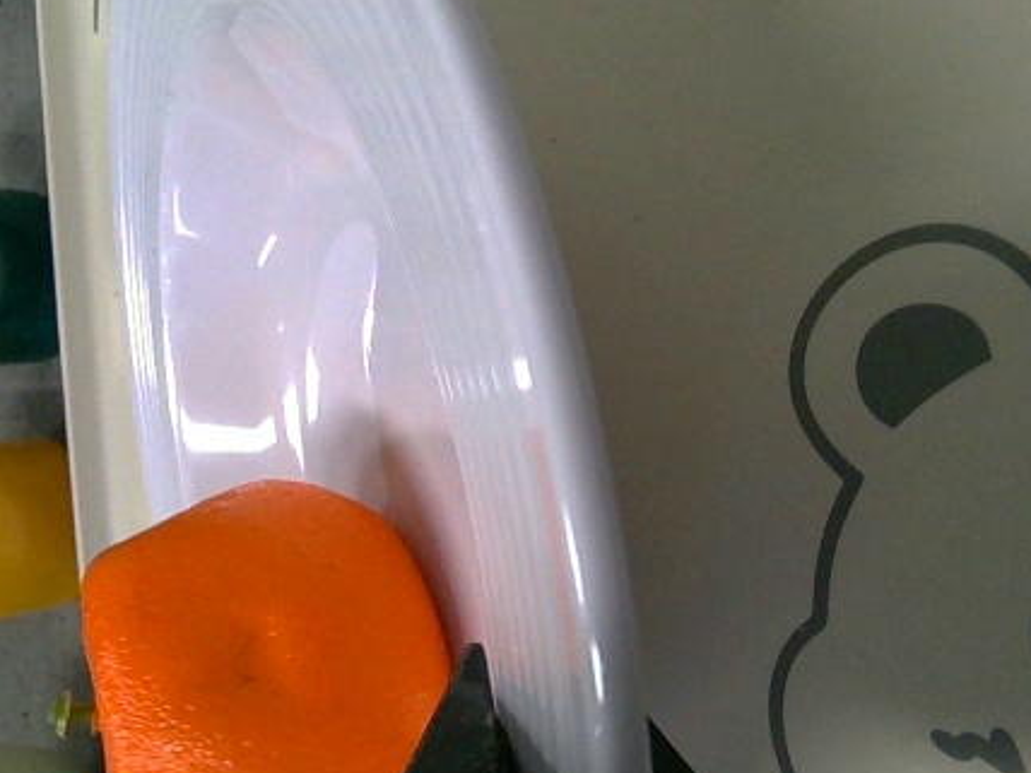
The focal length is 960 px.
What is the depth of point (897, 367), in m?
0.116
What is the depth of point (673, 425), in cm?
14.2
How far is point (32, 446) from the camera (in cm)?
36.8
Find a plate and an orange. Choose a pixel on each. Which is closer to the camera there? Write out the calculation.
Plate: at (338, 263), depth ≈ 16.2 cm
Orange: at (263, 636), depth ≈ 13.4 cm
Compare the depths: 13.4 < 16.2
Closer to the camera: orange
